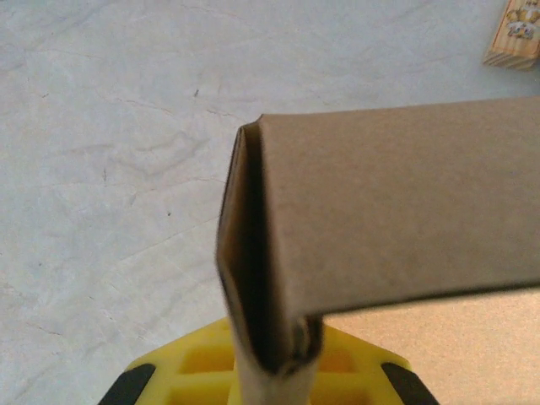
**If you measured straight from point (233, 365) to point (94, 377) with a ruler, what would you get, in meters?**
0.248

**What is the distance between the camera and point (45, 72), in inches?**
14.4

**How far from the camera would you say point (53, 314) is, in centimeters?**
28.3

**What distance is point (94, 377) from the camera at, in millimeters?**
258

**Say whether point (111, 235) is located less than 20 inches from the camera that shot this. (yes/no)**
yes

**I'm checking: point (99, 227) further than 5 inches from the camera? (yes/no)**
yes

